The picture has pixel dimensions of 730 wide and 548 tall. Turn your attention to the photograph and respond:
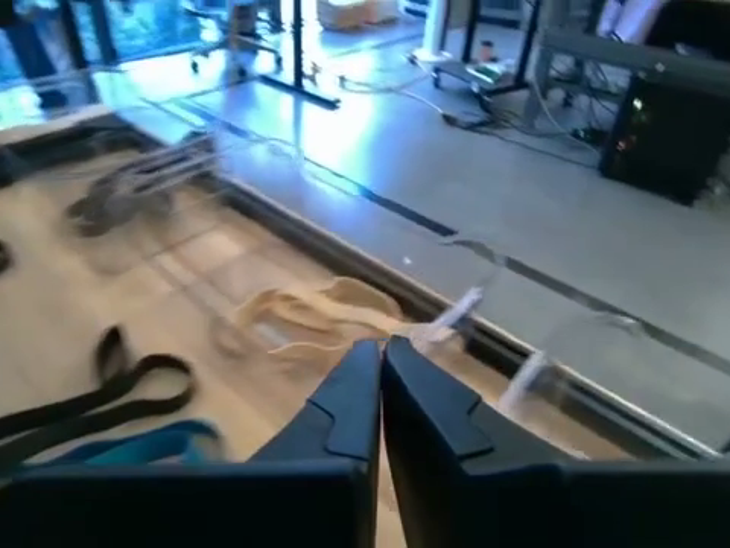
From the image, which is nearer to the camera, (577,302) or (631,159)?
(577,302)

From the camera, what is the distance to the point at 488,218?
2.23 meters

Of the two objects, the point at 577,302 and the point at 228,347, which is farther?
the point at 577,302

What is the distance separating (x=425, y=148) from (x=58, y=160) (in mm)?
2366

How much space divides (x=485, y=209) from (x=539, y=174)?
52.4 centimetres

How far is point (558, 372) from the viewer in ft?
1.22

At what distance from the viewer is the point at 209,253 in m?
0.47

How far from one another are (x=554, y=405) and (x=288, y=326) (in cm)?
20.6

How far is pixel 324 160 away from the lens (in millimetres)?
2585

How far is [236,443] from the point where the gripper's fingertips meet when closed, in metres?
0.24

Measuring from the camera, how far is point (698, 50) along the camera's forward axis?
2521mm

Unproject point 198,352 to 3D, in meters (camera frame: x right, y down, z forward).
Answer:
(-0.129, 0.061, 0.375)

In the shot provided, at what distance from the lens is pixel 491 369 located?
384 mm

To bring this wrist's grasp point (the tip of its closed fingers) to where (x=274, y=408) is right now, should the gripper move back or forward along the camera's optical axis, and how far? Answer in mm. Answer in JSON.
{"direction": "forward", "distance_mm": 231}

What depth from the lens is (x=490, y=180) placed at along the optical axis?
2.52 meters

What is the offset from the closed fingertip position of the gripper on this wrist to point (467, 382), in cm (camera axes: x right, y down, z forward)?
(7.2, 6.2, 26.2)

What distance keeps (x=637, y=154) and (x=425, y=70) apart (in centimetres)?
186.6

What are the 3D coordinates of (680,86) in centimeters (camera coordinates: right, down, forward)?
(142.1, -84.8, 228.9)

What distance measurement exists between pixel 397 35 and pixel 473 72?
5.134 ft

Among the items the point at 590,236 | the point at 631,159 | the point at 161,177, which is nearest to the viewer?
the point at 161,177

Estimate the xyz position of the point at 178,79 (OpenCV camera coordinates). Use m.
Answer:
(-1.314, -1.367, 3.393)

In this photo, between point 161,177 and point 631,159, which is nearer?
point 161,177

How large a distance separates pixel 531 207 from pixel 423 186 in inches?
20.06

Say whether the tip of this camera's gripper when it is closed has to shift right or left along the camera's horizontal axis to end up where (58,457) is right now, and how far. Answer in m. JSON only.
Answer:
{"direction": "left", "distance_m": 0.191}

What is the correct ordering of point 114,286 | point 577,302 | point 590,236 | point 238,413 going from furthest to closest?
1. point 590,236
2. point 577,302
3. point 114,286
4. point 238,413

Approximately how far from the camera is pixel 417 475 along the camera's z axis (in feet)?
0.24

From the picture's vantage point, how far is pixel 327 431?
6.4 cm
